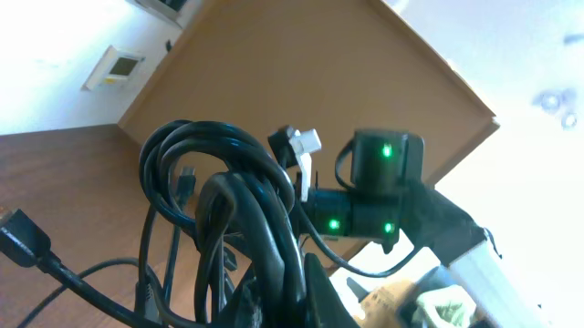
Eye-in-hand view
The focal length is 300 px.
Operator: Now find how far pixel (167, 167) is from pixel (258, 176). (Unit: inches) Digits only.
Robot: 2.1
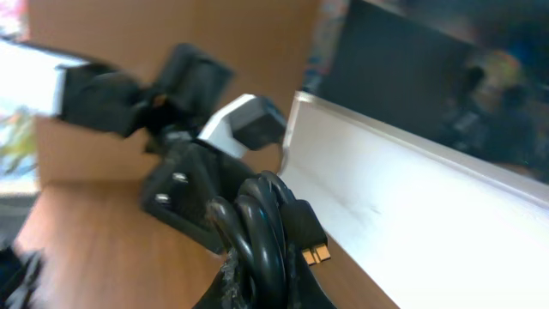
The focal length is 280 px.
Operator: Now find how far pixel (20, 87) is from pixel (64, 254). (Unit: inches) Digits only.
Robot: 19.6
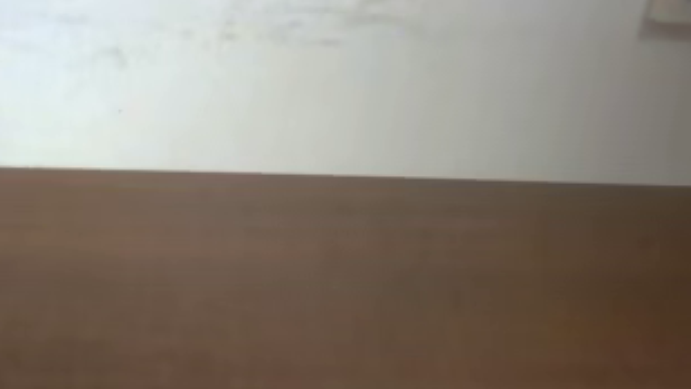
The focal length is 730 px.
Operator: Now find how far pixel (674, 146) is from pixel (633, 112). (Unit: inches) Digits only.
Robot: 2.1
